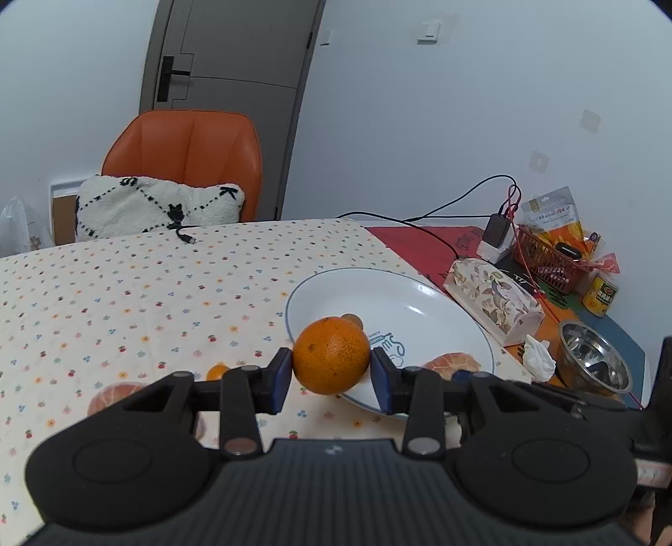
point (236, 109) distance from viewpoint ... 142.9cm
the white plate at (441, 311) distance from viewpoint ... 34.9cm
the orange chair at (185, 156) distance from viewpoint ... 78.7cm
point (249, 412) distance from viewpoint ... 7.6cm
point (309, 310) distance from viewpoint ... 30.7cm
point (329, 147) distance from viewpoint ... 144.8cm
